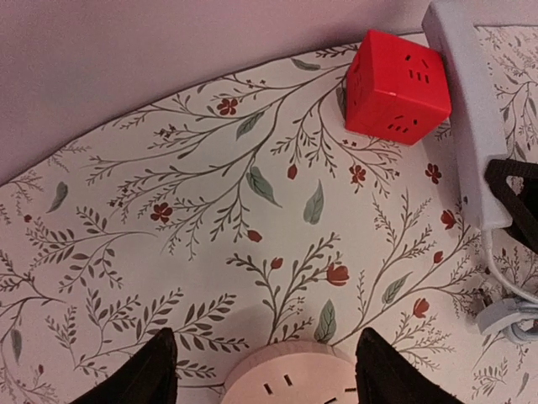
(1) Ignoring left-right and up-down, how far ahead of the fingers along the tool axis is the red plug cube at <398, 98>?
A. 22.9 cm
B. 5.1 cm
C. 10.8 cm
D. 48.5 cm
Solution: C
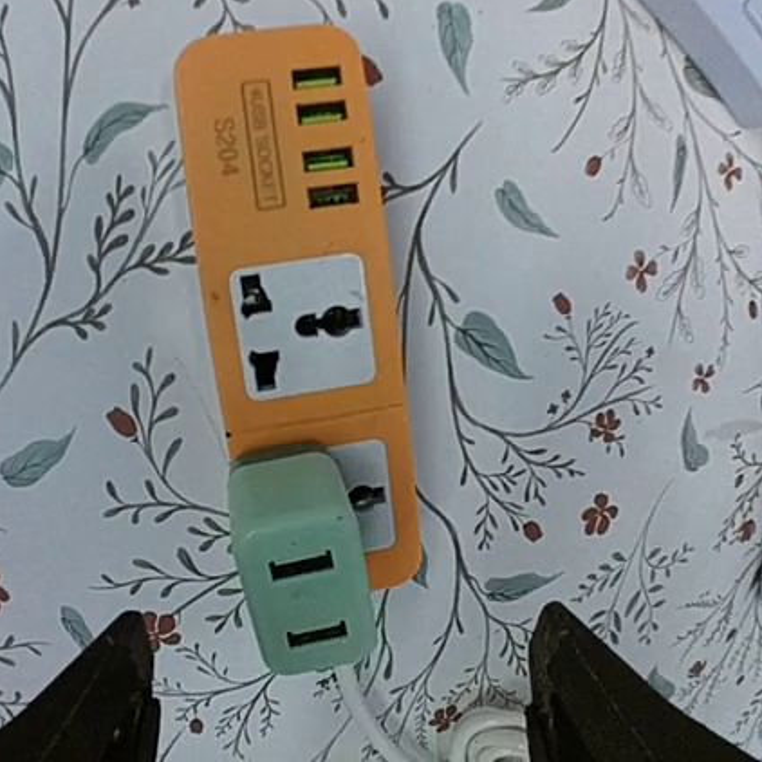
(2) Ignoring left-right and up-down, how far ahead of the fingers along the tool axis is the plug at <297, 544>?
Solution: 2.4 cm
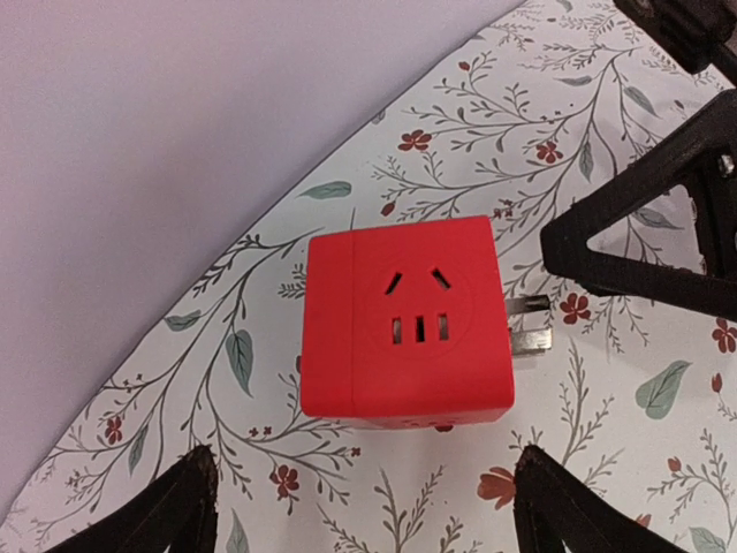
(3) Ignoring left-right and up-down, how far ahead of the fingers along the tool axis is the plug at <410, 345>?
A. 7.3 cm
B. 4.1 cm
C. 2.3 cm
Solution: C
